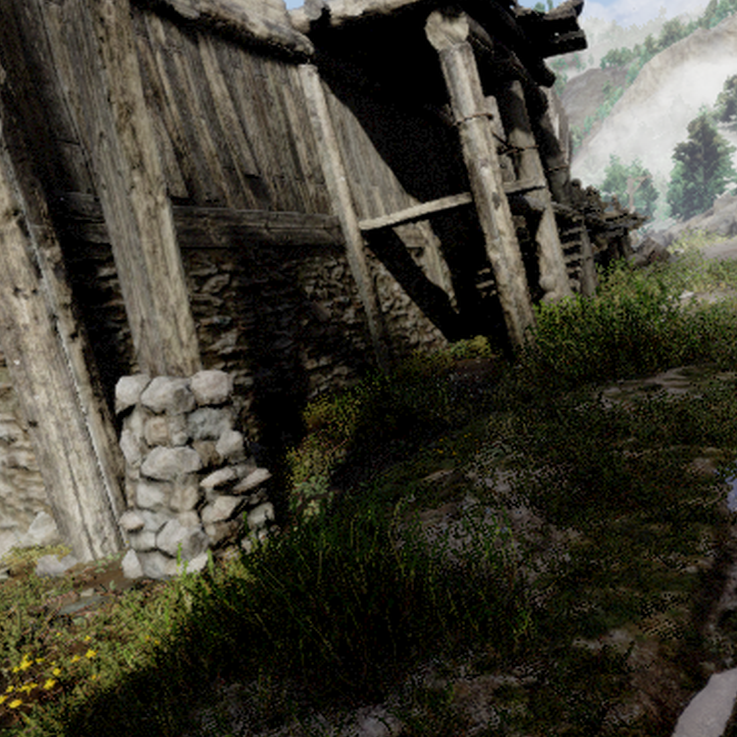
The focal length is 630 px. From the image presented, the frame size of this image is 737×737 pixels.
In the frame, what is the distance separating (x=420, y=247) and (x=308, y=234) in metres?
3.28

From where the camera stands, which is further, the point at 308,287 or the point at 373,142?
the point at 373,142

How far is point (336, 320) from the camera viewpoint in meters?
8.37

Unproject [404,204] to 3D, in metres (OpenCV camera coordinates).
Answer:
(0.67, -2.71, 11.02)

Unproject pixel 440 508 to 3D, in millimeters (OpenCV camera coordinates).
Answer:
(448, 869, 3740)

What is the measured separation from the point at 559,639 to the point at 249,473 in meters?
2.49

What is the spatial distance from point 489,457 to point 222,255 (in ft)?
12.4

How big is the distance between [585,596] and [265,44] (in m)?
8.06

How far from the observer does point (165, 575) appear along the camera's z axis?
154 inches

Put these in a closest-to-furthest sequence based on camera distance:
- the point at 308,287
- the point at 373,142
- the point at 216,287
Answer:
the point at 216,287
the point at 308,287
the point at 373,142

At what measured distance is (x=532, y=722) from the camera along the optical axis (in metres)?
1.86

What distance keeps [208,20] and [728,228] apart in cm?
4854

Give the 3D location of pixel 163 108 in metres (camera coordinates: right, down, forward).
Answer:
(-2.00, -2.53, 6.75)

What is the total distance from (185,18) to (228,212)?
206cm

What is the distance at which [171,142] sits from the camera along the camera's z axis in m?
6.69

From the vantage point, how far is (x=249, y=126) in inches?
312

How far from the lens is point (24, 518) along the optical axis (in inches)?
199

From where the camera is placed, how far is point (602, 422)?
14.4 feet

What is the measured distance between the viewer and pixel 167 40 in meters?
7.08

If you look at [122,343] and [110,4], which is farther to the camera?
[122,343]

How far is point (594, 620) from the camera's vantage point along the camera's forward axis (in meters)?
2.31

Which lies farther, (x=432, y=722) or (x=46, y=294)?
(x=46, y=294)

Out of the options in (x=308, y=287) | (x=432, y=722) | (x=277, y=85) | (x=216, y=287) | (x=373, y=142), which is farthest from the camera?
(x=373, y=142)
